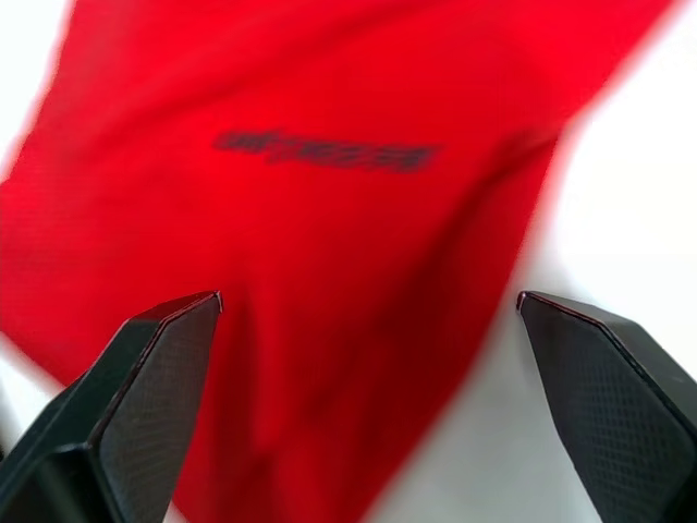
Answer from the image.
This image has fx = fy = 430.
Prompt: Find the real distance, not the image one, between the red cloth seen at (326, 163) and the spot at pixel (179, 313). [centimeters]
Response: 5.5

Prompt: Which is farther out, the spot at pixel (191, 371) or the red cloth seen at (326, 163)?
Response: red cloth seen at (326, 163)

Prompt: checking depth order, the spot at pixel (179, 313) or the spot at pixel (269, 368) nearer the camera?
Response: spot at pixel (179, 313)

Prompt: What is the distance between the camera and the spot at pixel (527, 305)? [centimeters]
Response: 9.3

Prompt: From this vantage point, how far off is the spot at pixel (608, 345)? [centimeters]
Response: 7.0

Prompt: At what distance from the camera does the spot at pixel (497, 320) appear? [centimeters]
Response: 9.8

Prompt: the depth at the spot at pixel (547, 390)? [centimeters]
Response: 8.8

